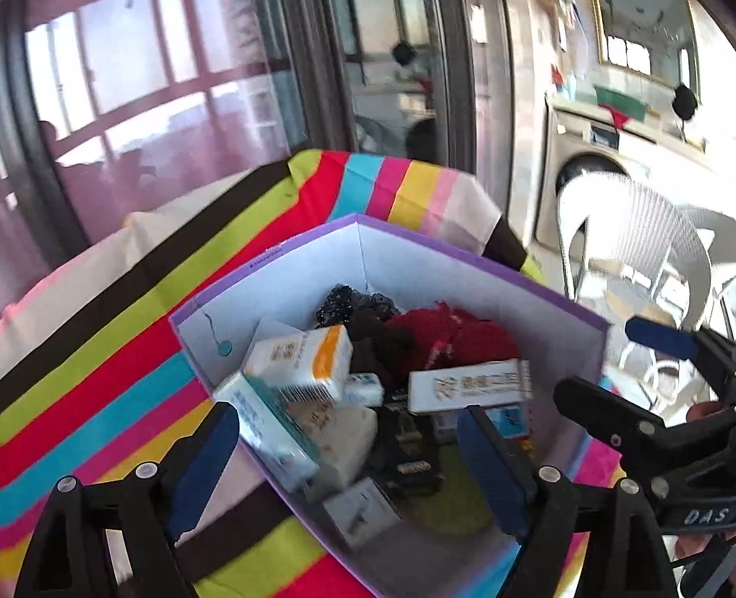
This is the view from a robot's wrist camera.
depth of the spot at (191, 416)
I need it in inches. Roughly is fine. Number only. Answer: 11
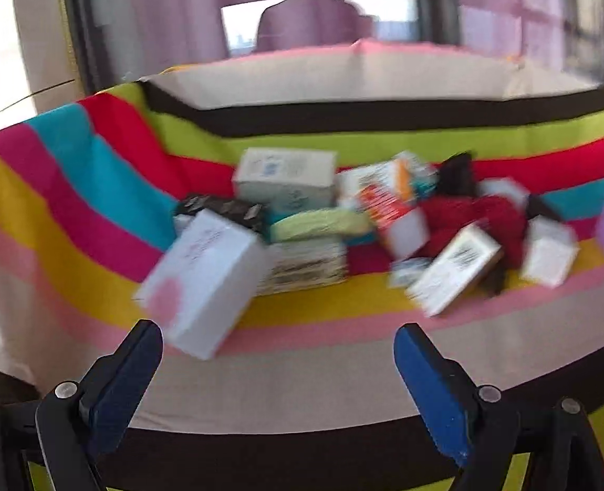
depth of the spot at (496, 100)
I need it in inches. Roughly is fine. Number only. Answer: 14
